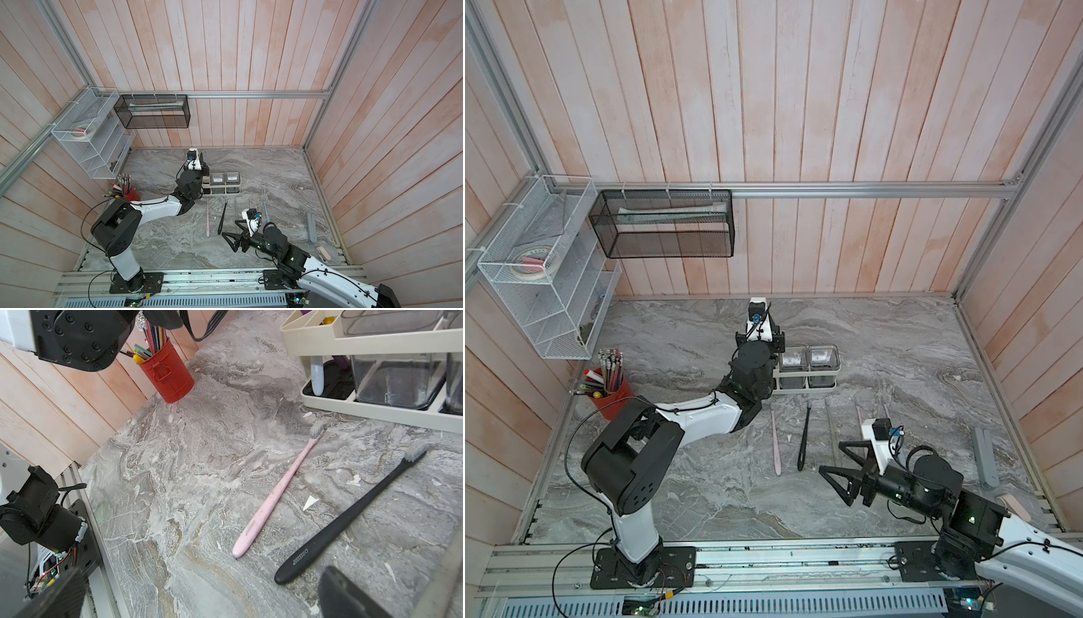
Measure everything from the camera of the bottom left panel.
left or right of the jaws: the slim black plastic toothbrush at (347, 518)
=> Right.
How far ahead, along the approach direction, is the slim black plastic toothbrush at (347, 518) from the gripper fingers (cm)?
=> 11.3cm.
